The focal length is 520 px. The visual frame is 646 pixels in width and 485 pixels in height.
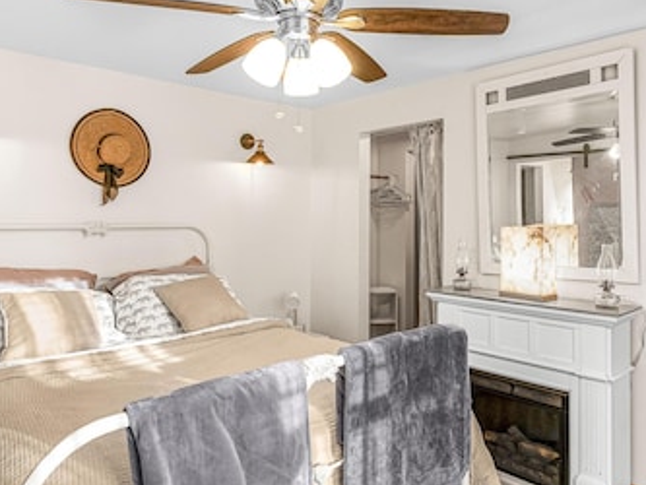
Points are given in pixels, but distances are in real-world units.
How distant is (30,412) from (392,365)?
4.13 ft

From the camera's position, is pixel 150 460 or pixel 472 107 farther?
pixel 472 107

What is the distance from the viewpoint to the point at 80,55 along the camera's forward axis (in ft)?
10.4

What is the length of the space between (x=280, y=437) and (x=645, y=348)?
6.67 feet

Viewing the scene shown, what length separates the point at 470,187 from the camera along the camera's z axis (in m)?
3.32

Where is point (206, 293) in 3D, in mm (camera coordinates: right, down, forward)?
(-689, 306, 3236)

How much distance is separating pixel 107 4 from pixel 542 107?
2302 mm

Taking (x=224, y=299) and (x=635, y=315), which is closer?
(x=635, y=315)

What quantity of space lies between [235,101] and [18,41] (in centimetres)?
151

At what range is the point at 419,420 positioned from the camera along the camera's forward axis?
1815 millimetres

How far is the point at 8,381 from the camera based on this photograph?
7.26 ft

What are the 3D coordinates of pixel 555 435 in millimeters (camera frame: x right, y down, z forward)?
(1193, 980, 2642)

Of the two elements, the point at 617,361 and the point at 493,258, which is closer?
the point at 617,361

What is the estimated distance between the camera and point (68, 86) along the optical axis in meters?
3.32

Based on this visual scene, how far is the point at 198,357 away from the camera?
8.36 ft

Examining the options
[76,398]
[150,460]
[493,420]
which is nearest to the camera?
[150,460]

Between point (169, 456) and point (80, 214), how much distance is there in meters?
2.59

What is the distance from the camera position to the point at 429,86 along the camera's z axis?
3527 mm

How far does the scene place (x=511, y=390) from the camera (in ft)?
9.28

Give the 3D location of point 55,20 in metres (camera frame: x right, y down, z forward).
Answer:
(-1.29, -1.09, 2.60)

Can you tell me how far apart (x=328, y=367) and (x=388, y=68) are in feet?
7.43

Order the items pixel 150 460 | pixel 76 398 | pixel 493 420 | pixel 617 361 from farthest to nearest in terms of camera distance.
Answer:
pixel 493 420
pixel 617 361
pixel 76 398
pixel 150 460

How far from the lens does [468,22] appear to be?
1.68 meters
